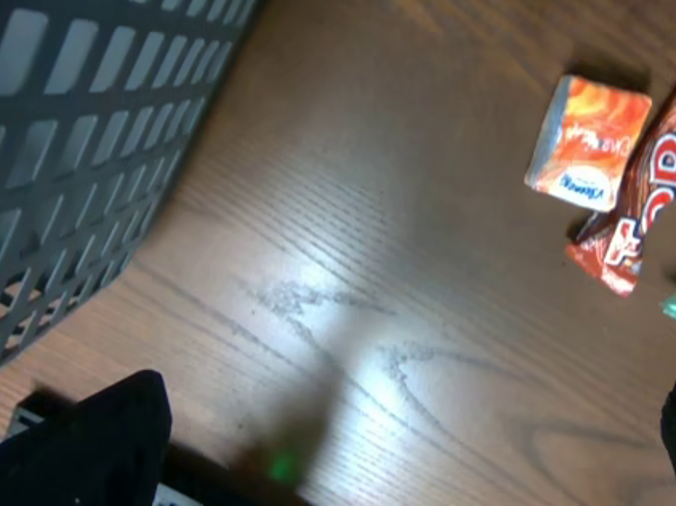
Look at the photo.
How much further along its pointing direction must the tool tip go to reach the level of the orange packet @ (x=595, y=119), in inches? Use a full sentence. Along where the gripper points, the separation between its tips and the orange packet @ (x=595, y=119) is 9.2 inches.
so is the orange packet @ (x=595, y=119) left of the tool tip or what No.
